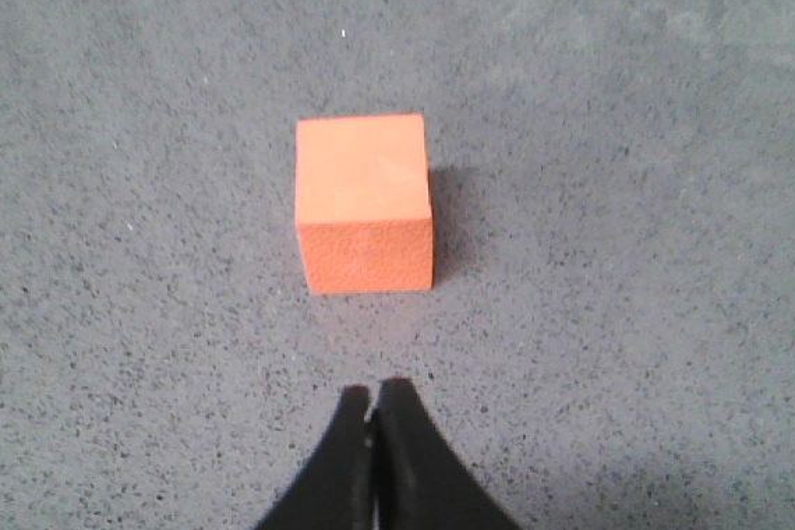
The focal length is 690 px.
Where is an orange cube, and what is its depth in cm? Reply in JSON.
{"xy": [361, 166], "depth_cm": 30.5}
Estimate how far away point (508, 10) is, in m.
0.46
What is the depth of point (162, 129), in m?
0.41
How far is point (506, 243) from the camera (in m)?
0.35
